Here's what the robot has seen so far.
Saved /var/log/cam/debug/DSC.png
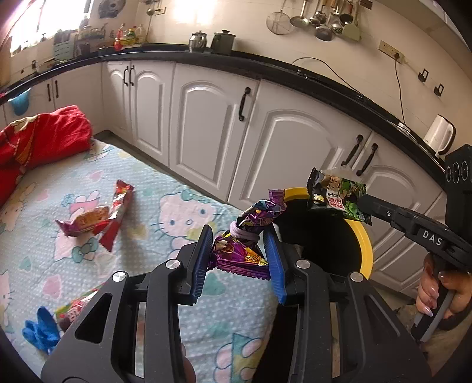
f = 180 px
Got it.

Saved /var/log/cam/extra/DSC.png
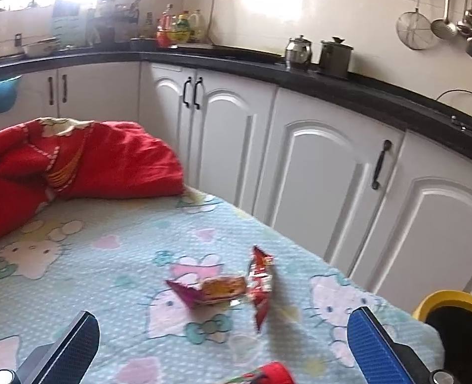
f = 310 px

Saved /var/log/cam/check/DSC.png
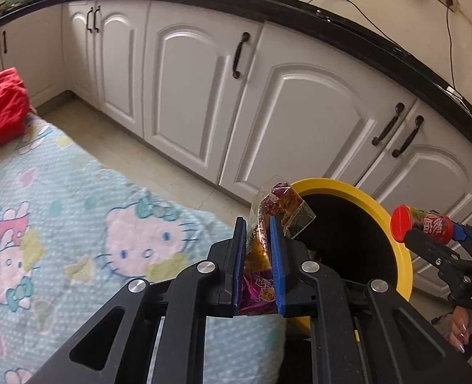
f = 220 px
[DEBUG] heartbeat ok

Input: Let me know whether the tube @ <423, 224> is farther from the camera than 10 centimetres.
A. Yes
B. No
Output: A.
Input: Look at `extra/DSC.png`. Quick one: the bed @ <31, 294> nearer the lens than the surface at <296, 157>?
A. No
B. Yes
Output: B.
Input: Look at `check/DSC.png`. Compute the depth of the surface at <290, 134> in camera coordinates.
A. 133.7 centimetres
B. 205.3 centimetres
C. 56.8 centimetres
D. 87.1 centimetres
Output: C.
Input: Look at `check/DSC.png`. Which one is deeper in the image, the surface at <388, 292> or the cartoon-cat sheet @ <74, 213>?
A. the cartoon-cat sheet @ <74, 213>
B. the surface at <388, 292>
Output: A.
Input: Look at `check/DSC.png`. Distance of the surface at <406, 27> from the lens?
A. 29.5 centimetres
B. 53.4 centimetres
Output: B.
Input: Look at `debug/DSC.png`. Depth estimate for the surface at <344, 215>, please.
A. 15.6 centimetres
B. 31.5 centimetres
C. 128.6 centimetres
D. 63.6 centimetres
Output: A.
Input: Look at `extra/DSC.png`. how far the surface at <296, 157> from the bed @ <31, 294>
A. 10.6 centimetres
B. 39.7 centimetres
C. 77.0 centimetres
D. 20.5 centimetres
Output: C.
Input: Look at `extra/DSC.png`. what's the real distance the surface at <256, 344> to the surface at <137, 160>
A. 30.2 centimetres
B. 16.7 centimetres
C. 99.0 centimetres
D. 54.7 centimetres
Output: A.
